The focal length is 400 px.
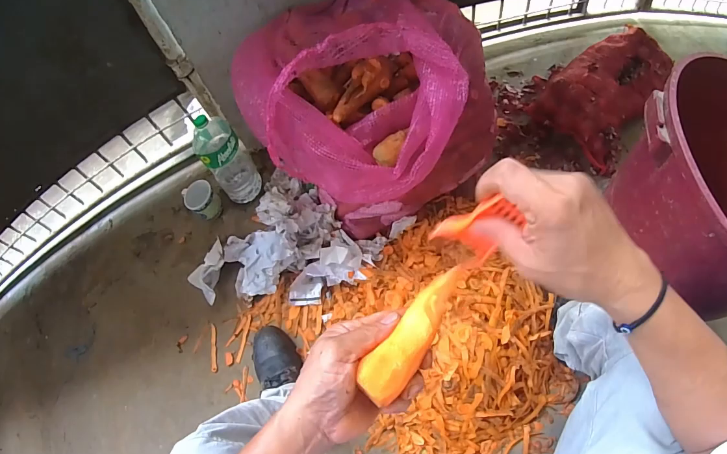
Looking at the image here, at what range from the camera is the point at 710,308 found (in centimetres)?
44.2

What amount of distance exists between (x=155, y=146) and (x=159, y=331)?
59.5 cm

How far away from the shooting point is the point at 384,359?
30.3 centimetres

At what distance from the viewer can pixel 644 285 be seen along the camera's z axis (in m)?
0.230

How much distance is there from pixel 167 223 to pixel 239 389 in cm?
53.8

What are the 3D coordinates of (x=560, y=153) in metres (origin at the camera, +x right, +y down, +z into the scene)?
(0.524, -0.211, 0.979)

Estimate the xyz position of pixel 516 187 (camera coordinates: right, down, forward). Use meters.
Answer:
(0.097, -0.027, 0.244)

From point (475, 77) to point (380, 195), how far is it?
11.04 inches

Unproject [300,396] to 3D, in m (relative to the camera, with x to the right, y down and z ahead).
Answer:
(-0.054, 0.132, 0.295)

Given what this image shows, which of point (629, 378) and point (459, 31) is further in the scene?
point (459, 31)

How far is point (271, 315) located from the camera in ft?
3.052

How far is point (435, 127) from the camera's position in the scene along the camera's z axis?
1.953 ft

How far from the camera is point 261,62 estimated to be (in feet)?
2.125

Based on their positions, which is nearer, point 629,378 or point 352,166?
point 629,378

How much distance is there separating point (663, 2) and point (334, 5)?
53.68 inches

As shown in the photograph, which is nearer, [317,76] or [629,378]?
[629,378]

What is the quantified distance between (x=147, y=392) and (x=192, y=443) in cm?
73.0

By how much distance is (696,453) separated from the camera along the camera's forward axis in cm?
22.6

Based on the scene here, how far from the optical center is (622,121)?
2.950ft

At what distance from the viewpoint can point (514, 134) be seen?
3.335 feet

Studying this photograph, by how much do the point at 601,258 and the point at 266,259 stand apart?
0.793m
